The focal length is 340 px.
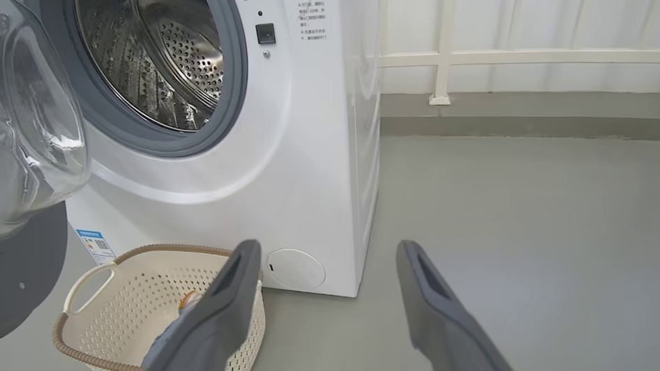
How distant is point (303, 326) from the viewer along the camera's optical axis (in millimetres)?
590

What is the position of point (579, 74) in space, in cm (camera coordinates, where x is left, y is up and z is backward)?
(-84.9, 38.0, -119.9)

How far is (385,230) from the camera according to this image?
0.787 m

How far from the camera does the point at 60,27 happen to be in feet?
1.569

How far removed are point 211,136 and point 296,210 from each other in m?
0.166

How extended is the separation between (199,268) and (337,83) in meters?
0.414

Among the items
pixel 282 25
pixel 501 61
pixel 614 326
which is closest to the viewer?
pixel 282 25

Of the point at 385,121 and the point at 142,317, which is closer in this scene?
the point at 142,317

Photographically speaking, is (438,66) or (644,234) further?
(438,66)

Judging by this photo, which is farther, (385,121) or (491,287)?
(385,121)

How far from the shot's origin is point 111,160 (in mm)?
565

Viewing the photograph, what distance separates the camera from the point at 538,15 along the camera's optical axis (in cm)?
106.1

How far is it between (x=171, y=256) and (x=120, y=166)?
0.179 meters

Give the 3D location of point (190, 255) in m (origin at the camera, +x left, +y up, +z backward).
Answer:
(0.246, -0.123, -0.594)

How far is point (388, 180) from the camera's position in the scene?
38.28 inches

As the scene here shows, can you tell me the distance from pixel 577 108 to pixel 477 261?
767 mm

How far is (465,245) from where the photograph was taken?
72.9cm

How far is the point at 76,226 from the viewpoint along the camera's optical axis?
65.7 centimetres

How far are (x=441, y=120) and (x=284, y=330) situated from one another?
33.48 inches

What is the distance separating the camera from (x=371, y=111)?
65.2 centimetres

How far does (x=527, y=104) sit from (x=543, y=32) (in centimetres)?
22.1

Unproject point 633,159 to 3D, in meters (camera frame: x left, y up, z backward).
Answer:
(-0.839, 0.072, -0.965)

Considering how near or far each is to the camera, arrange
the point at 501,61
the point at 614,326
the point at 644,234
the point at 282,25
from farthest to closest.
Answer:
the point at 501,61 → the point at 644,234 → the point at 614,326 → the point at 282,25
